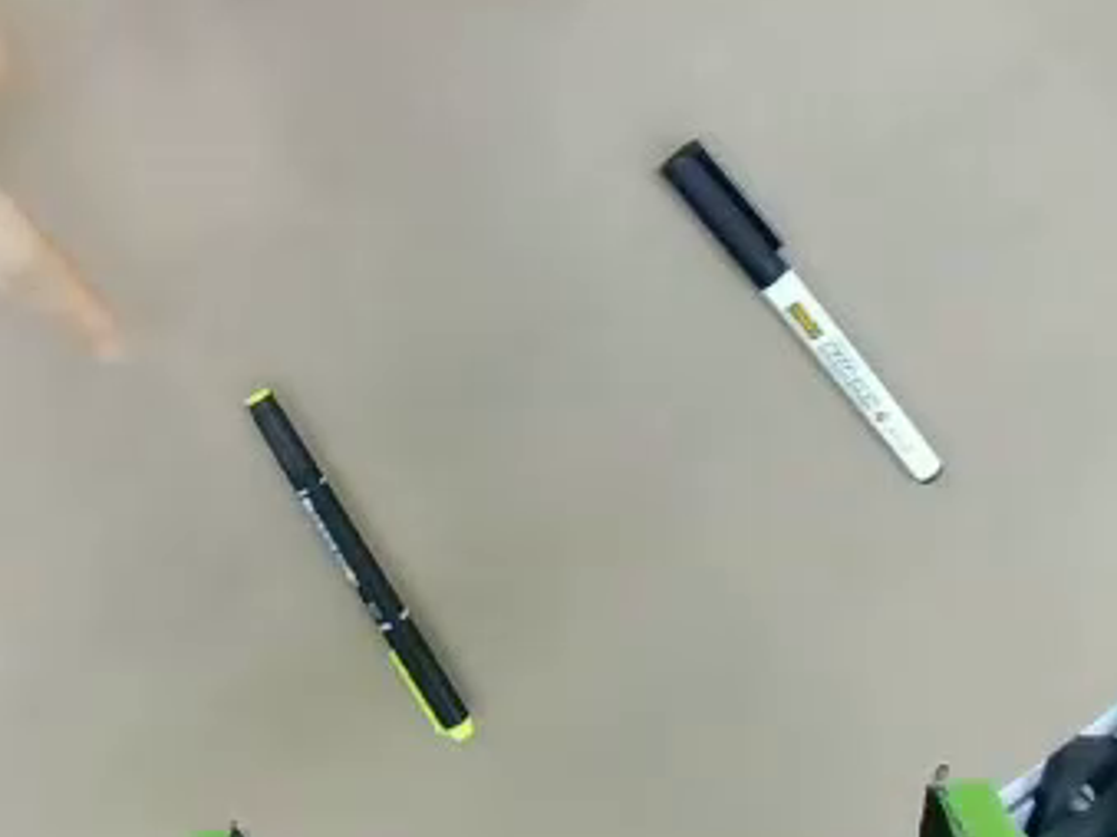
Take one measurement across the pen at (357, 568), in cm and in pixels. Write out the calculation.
Real span ≈ 13.3 cm
Edges: (252, 398), (462, 737)
Span in pixels = sqrt((462 - 252)^2 + (737 - 398)^2) = 399 px
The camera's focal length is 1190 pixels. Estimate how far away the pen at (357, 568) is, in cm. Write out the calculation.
Distance from the camera = focal length * real span / span in pixels = 1190 * 13.3 / 399 = 39.7 cm
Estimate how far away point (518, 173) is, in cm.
36.3
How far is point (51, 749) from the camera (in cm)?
40.0
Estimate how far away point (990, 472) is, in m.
0.398
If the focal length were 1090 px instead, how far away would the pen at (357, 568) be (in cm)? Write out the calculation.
Distance from the camera = focal length * real span / span in pixels = 1090 * 13.3 / 399 = 36.3 cm
